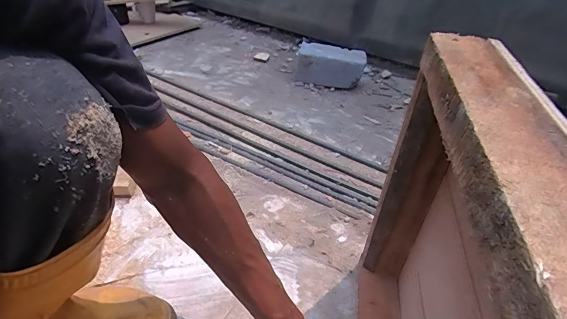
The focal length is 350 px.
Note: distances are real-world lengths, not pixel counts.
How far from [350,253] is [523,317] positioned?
0.514 meters

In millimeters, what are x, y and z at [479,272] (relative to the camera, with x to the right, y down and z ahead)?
(171, 99, 302)

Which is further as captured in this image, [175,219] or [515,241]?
[175,219]

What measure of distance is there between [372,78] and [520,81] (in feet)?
3.460

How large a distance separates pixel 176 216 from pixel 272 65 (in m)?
1.027

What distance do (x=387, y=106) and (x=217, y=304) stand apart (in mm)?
814

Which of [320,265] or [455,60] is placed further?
[320,265]

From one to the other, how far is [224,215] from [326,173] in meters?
0.465

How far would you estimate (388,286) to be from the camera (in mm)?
546

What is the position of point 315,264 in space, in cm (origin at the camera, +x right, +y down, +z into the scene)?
(5.7, 18.7, 62.1)

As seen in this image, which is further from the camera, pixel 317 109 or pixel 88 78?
pixel 317 109

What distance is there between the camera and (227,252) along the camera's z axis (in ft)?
1.236

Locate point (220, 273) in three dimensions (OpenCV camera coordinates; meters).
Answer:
(-0.072, 0.130, 0.395)

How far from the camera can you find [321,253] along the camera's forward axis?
25.02 inches

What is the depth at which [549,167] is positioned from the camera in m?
0.189

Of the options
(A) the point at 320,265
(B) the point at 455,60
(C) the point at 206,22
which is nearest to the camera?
(B) the point at 455,60

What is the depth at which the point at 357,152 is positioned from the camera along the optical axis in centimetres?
89.2

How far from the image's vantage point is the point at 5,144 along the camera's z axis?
0.613 ft

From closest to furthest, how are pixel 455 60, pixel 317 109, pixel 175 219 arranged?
pixel 455 60, pixel 175 219, pixel 317 109

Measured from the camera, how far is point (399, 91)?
47.27 inches

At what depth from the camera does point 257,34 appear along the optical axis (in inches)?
61.64

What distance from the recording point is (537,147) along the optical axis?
0.205 meters

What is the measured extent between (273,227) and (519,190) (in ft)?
1.763
